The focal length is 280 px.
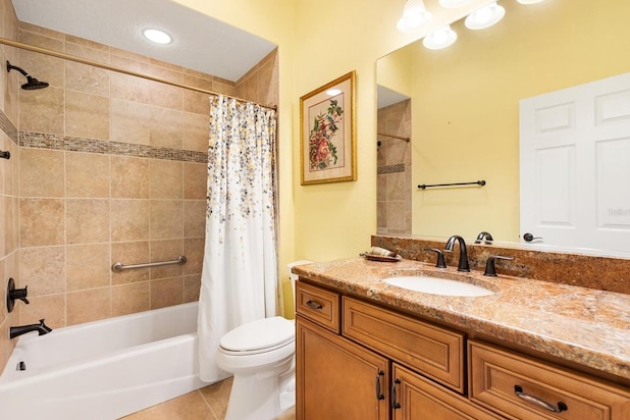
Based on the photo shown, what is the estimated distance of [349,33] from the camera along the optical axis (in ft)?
5.69

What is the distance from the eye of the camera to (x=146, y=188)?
2.28 metres

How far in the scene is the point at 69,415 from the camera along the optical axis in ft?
4.72

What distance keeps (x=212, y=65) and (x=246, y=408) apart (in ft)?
8.10

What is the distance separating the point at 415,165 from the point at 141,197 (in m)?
2.06

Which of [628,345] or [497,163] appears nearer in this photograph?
[628,345]

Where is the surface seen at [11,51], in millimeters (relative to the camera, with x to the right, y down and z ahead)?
(-1812, -947, 1725)

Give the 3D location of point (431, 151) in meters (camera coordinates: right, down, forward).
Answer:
(0.59, -0.29, 1.42)

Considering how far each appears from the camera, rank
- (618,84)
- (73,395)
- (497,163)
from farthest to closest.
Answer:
(73,395), (497,163), (618,84)

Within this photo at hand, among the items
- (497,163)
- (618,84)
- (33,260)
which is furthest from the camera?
(33,260)

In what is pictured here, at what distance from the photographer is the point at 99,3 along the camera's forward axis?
5.58ft

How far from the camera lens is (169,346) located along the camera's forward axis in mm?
1728

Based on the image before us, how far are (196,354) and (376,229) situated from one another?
140cm

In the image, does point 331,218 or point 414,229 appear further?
point 331,218

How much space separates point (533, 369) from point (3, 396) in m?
2.05

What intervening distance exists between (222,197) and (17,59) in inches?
60.8

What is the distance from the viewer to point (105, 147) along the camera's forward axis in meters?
2.13

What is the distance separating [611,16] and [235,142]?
181cm

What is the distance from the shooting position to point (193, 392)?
5.89 feet

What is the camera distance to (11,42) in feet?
4.55

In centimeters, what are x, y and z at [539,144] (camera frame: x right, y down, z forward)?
(84, -25, 105)

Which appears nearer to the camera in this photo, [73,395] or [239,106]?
[73,395]

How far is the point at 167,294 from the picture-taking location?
7.83 ft
